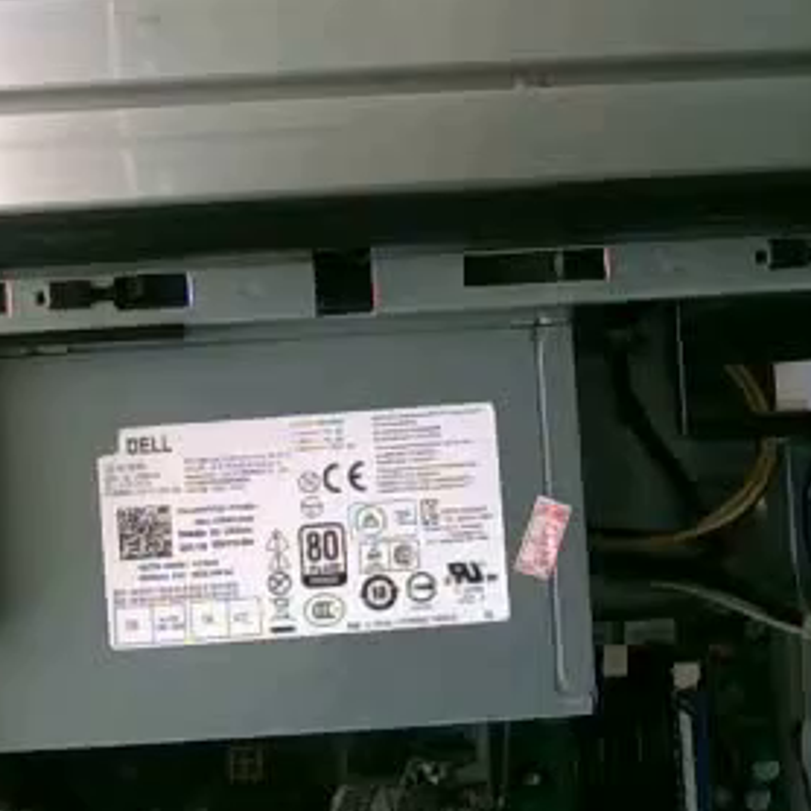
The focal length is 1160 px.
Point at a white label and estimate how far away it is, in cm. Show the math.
Pixel: (307, 523)
Edge pixels: (104, 540), (500, 511)
Apparent size = √((500 - 104)² + (540 - 511)²) = 397 px
Actual size ≈ 7.7 cm
Distance from the camera = focal length × actual size / apparent size = 1160 × 7.7 / 397 = 22.5 cm
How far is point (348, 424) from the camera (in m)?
0.225
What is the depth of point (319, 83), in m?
0.386
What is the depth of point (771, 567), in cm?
37.5
